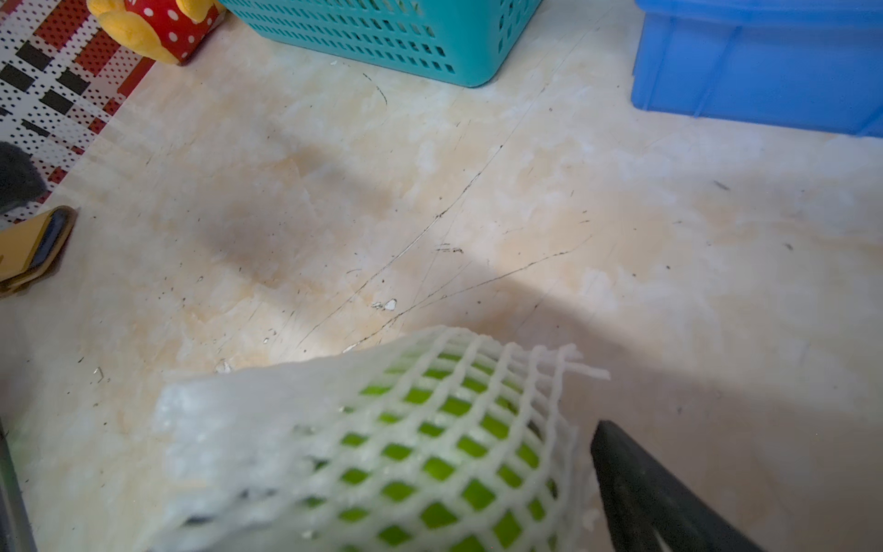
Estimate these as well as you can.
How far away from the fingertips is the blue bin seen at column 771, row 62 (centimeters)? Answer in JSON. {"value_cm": 17.8}
